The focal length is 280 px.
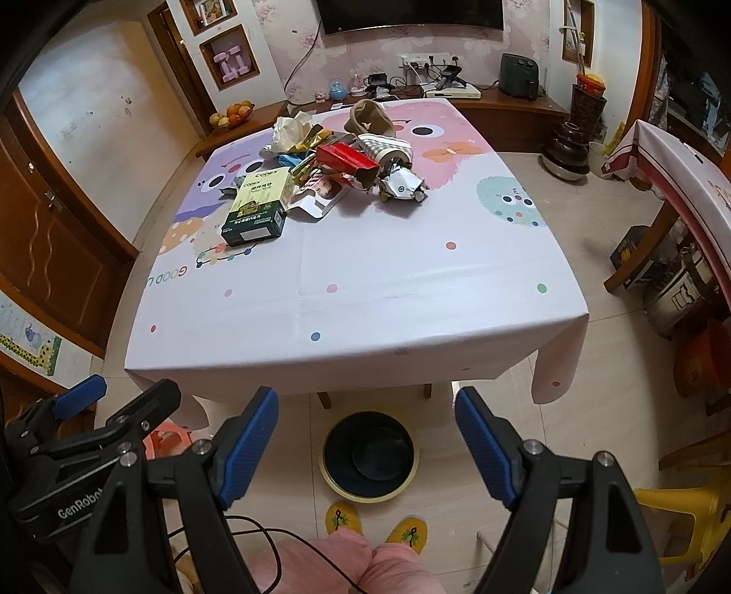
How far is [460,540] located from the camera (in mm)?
607

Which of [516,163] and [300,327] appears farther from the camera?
[516,163]

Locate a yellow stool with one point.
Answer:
(682, 507)

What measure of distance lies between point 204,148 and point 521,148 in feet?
6.132

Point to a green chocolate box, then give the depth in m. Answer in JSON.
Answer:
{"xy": [259, 206], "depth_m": 0.364}

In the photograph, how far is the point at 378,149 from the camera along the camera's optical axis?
0.350 metres

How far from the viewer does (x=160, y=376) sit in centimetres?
31.6

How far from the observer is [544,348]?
301 millimetres

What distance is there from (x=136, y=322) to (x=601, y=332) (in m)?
1.397

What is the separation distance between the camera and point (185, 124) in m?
2.029

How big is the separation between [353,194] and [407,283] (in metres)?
0.175

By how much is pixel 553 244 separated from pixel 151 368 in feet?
1.854

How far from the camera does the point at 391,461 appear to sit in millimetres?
762

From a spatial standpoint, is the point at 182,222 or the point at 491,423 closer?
the point at 491,423

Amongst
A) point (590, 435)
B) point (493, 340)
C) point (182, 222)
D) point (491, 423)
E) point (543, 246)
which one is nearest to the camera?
point (491, 423)

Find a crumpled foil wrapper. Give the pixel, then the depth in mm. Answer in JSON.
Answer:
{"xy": [405, 185], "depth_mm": 319}

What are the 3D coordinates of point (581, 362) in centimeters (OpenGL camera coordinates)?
(78.1, -17.9, -78.8)

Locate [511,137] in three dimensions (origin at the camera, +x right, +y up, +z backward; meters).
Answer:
(0.873, 1.066, -1.289)

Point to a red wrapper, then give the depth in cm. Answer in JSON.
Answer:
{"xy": [348, 160], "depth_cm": 32.4}

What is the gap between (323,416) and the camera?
87.7cm

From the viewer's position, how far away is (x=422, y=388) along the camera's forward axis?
2.837 feet
